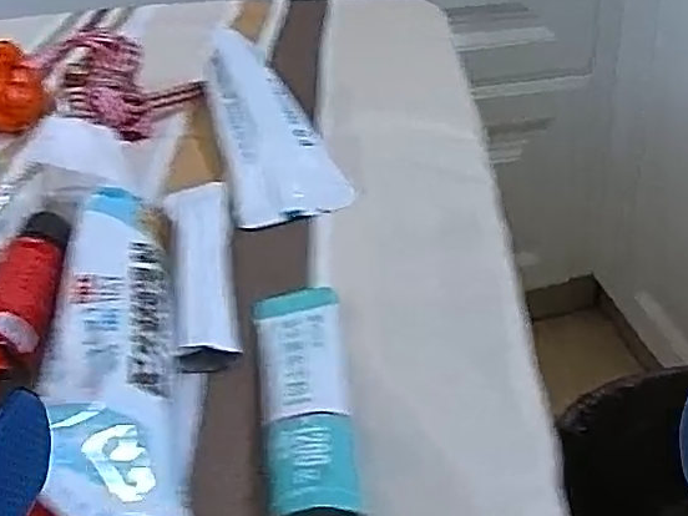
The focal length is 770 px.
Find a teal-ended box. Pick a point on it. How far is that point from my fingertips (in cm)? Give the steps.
Where the fingertips would meet: at (374, 387), depth ≈ 12.9 cm
Teal-ended box: at (305, 406), depth ≈ 18.0 cm
Forward = object depth - fingertip depth = 18.0 - 12.9 = 5.1 cm
Right of the fingertips ≈ -1.6 cm
Down from the fingertips ≈ 2.0 cm
Distance = sqrt(forward^2 + right^2 + down^2) = sqrt(5.1^2 + (-1.6)^2 + 2.0^2) = 5.7 cm
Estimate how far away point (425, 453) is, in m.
0.179
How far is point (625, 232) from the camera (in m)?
0.960
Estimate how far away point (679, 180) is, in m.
0.814
